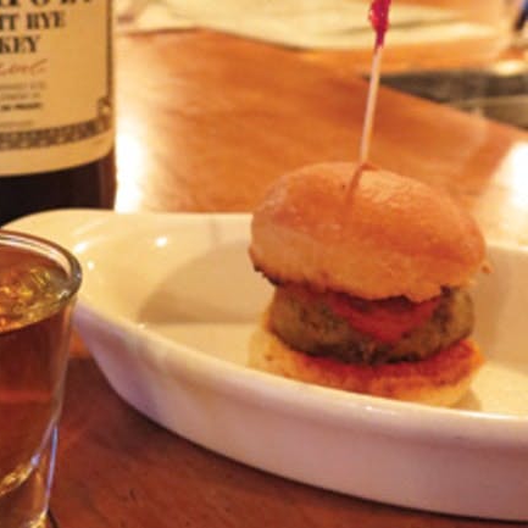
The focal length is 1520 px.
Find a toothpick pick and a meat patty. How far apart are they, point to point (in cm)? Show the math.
Toothpick pick: at (371, 106), depth ≈ 38.1 cm
Meat patty: at (361, 345), depth ≈ 37.7 cm
Offset in the image plane ≈ 6.0 cm
Depth offset = 38.1 − 37.7 = 0.4 cm
Distance = √(offset in the image plane² + depth offset²) = √(6.0² + 0.4²) = 6.0 cm
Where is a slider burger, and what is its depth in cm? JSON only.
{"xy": [366, 283], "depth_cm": 36.6}
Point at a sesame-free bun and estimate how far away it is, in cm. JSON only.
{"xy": [363, 234], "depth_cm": 36.2}
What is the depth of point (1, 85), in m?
0.443
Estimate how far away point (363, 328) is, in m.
0.375
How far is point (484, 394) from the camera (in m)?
0.397
